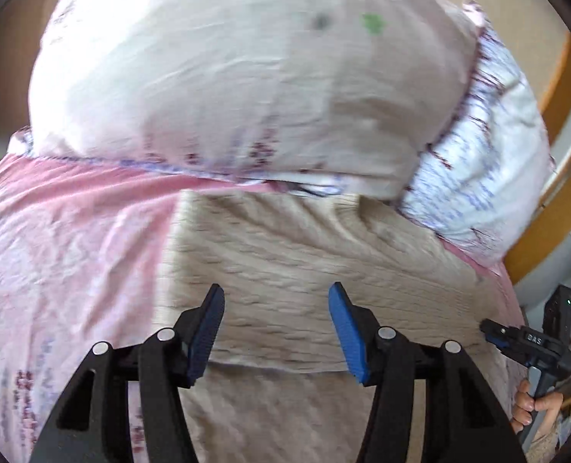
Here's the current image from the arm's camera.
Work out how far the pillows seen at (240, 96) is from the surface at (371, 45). Around 118 mm.
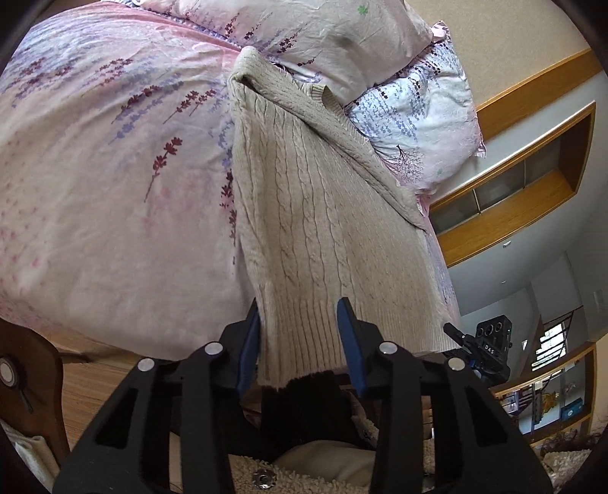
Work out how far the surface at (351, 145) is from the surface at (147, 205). Around 322 mm.
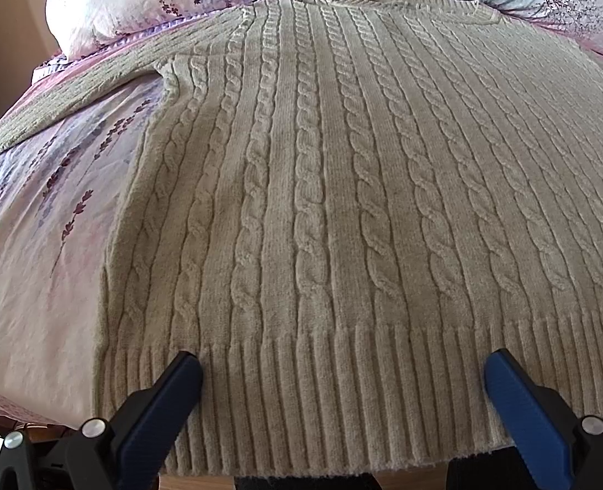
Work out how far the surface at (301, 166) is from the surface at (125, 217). Around 83 mm.
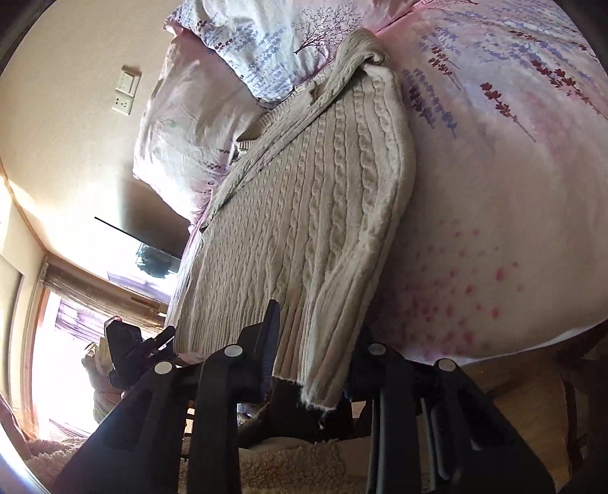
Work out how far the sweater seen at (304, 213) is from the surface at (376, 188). Around 68 mm.
